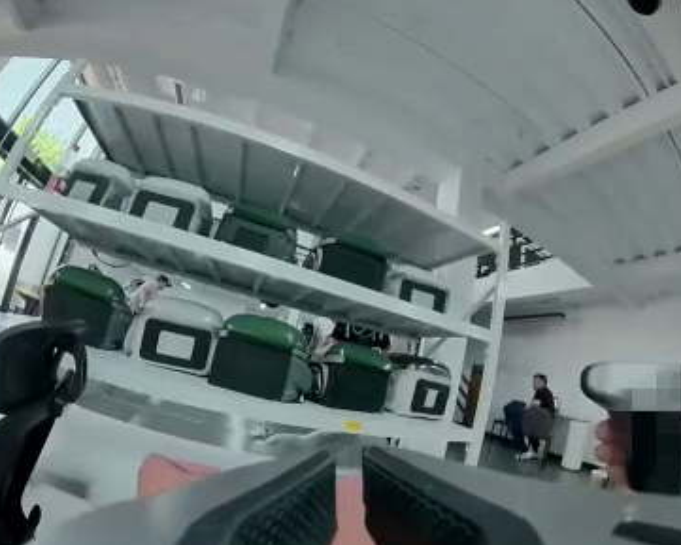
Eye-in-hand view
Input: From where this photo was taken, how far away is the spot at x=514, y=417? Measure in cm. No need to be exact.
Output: 363 centimetres
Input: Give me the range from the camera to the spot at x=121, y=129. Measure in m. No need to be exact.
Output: 0.95 metres
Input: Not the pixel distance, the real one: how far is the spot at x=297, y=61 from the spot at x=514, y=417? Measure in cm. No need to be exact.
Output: 505 centimetres
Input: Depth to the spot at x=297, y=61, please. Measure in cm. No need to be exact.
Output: 163 centimetres
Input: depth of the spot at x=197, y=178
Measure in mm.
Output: 1267 millimetres
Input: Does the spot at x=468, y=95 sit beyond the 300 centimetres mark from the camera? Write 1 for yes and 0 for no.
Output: 0
